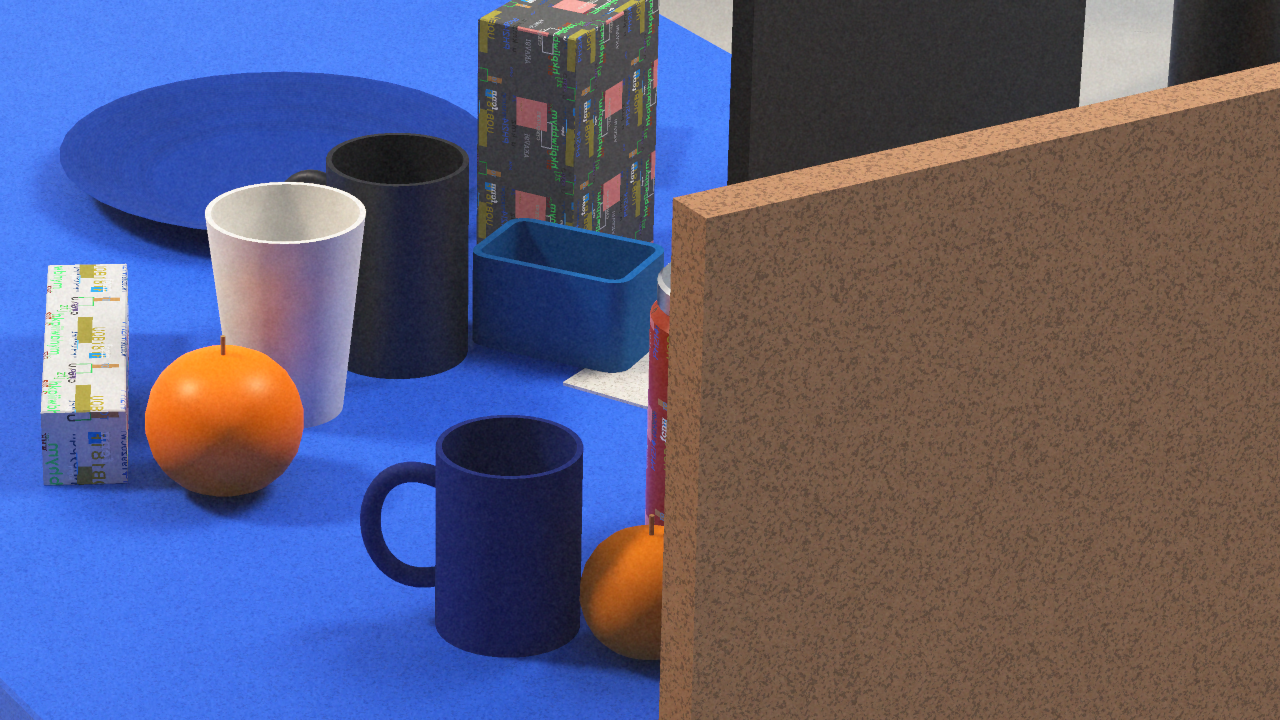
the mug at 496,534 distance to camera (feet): 7
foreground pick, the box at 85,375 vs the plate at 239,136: box
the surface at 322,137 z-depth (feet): 9
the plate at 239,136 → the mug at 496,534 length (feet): 2
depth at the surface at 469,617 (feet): 7
